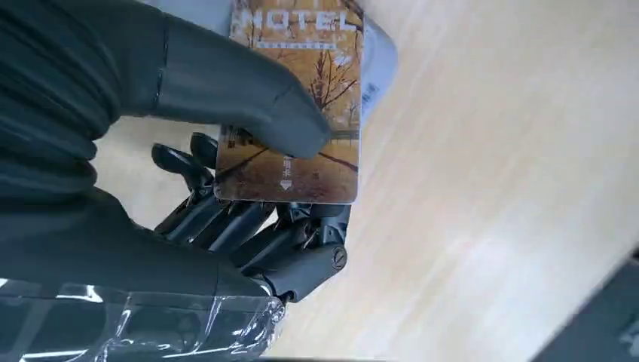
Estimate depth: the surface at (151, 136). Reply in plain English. Maybe 176 mm.
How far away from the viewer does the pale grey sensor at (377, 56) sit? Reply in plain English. Close to 156 mm.
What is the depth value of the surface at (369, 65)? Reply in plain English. That's 158 mm.
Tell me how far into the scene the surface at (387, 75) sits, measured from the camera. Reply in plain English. Approximately 162 mm.
